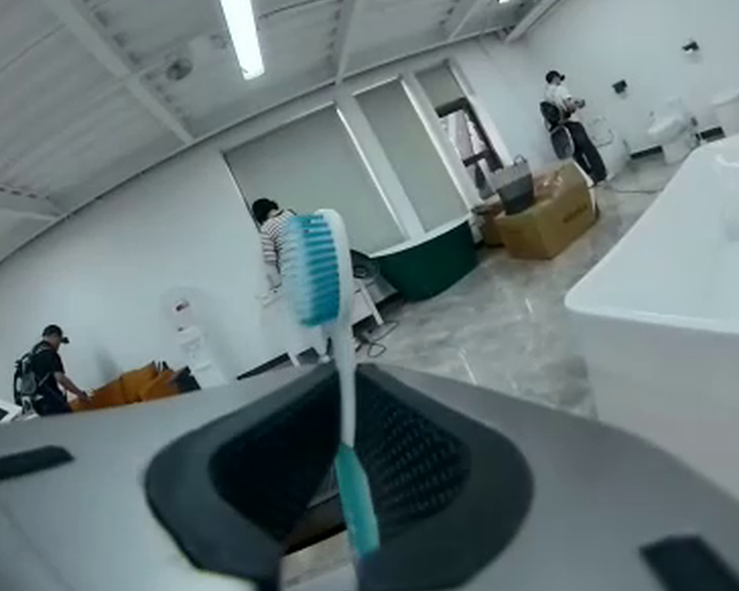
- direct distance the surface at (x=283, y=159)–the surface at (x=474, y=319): 2.74 m
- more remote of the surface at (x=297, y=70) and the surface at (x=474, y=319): the surface at (x=297, y=70)
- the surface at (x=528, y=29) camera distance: 3.23 m
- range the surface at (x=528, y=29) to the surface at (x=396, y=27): 2.37 m
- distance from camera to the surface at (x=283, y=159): 3.30 m
